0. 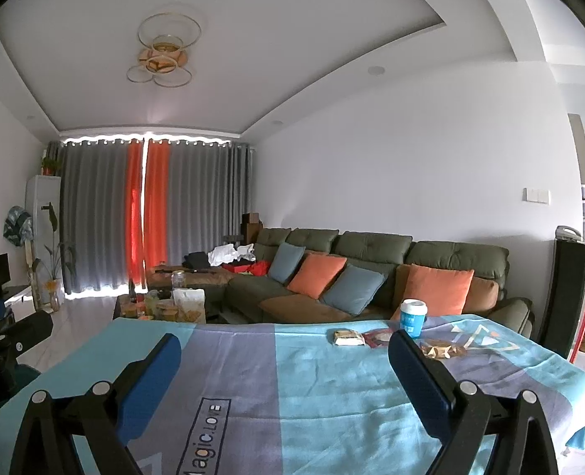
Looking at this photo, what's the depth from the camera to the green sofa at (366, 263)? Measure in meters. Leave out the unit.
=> 1.85
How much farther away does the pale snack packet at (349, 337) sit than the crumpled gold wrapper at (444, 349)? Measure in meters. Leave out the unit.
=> 0.09
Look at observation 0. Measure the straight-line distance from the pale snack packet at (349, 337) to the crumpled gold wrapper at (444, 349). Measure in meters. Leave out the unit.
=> 0.19
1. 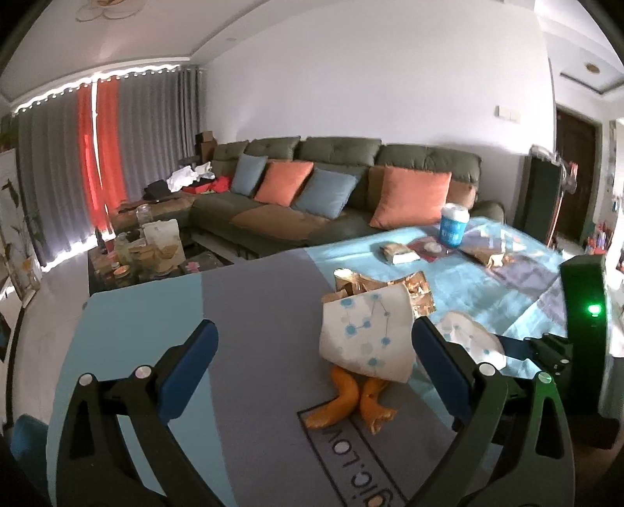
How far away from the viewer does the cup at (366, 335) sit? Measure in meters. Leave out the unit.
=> 0.18
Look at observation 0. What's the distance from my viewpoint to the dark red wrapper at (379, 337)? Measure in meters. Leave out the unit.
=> 0.47
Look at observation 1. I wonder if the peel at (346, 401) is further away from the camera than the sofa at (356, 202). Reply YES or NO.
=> NO
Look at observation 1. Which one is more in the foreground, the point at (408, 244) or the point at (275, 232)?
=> point at (408, 244)
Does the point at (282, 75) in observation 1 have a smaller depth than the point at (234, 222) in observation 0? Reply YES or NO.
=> YES
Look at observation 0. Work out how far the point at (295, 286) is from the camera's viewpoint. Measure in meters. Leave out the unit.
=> 2.09
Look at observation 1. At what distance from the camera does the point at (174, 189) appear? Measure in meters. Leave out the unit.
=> 2.44
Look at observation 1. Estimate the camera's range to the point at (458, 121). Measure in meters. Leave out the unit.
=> 1.29
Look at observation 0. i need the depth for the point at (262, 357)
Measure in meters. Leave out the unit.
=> 0.40
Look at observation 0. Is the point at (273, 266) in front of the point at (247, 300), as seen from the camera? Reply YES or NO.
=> NO
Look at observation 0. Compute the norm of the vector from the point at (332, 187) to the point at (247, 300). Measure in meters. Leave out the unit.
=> 1.48
